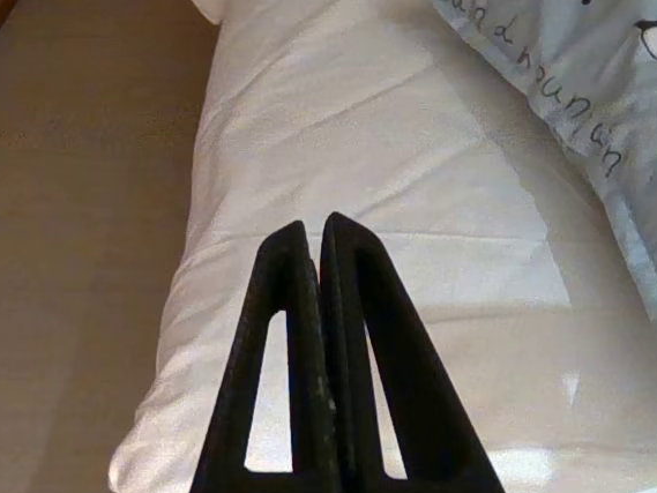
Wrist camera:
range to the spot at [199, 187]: 606mm
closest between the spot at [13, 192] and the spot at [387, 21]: the spot at [387, 21]
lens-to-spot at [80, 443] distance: 1027mm
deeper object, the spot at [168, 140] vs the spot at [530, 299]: the spot at [168, 140]
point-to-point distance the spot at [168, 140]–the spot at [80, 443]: 708mm
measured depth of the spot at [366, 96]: 649mm
